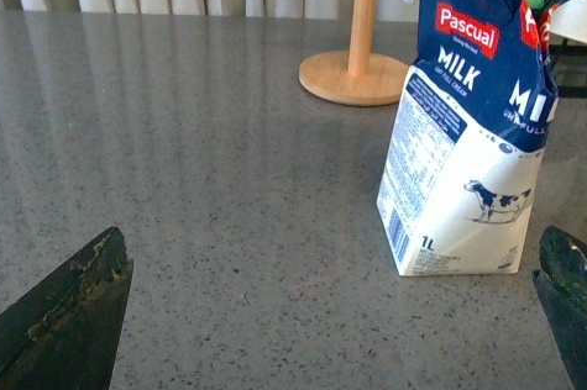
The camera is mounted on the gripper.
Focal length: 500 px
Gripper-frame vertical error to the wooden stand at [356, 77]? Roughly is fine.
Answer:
Down 15 centimeters.
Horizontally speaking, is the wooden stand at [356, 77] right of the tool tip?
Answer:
Yes.
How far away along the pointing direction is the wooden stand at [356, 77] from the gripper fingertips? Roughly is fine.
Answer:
Approx. 41 centimeters.
